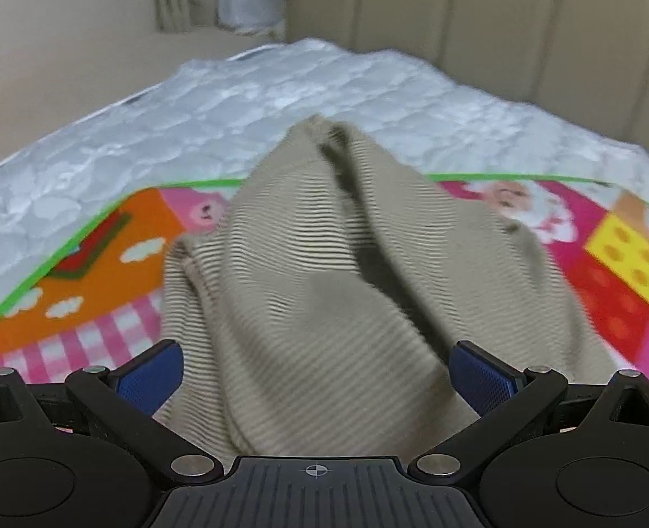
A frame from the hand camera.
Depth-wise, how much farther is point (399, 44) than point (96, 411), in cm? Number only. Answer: 61.5
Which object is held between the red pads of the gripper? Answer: The pads of the gripper are blue rather than red, and no object is visibly held between them.
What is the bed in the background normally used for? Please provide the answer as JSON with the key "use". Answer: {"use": "sleeping or resting"}
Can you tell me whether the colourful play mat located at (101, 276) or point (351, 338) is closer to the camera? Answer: point (351, 338)
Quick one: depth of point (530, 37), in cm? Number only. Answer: 55.0
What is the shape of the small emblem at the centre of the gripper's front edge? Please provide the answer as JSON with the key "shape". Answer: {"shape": "circle"}
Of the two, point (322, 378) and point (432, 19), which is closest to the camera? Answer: point (322, 378)
